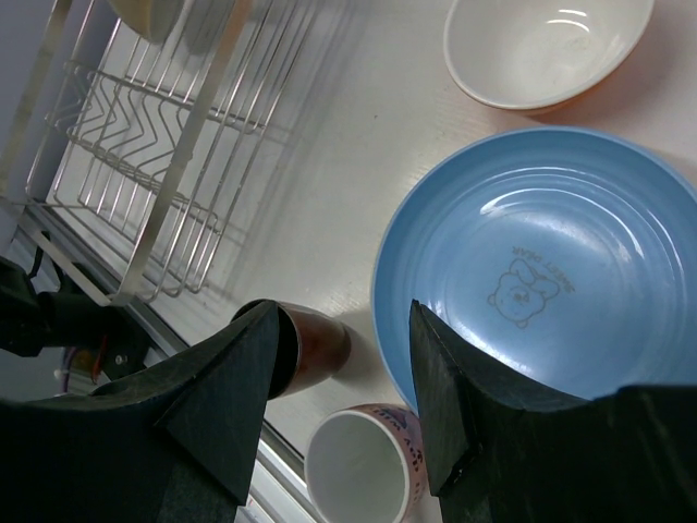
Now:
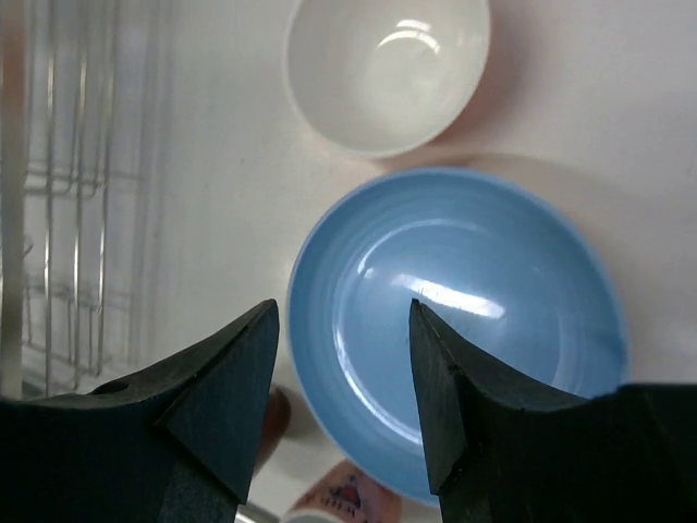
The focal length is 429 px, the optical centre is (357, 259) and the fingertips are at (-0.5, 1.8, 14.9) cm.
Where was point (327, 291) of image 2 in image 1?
[425, 233]
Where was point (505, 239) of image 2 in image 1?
[625, 204]
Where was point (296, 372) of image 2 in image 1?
[373, 307]
